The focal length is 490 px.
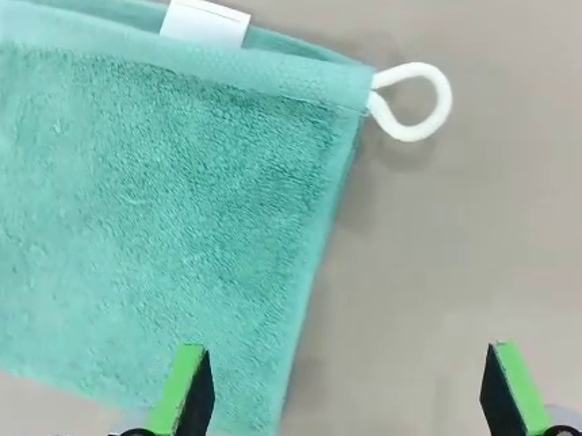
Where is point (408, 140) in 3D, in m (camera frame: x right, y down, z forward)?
(0.045, -0.030, 0.184)

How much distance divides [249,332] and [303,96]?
0.329ft

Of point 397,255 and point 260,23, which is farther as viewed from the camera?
point 397,255

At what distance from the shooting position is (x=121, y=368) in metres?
0.213

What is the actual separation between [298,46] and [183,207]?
7.7 centimetres

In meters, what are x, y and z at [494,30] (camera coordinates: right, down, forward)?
(0.081, -0.076, 0.176)

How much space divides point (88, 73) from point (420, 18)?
134 mm

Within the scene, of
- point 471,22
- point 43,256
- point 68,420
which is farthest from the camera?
point 68,420

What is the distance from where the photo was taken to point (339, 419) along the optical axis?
218 mm

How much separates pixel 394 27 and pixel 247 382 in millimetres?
163

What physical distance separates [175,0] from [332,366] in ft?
0.547

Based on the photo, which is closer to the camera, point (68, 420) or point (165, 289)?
point (165, 289)

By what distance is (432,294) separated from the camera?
0.202 metres

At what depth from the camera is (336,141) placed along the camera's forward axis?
183mm

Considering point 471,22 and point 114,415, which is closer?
point 471,22

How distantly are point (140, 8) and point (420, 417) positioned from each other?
22.0 cm

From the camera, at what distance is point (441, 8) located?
17.4cm

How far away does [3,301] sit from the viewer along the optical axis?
20.7 centimetres

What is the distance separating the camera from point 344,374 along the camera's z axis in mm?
212

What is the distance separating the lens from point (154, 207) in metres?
0.194

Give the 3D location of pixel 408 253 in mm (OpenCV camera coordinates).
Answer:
(48, 15, 198)

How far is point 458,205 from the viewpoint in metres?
0.193

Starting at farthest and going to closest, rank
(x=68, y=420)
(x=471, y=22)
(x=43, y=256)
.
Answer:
1. (x=68, y=420)
2. (x=43, y=256)
3. (x=471, y=22)
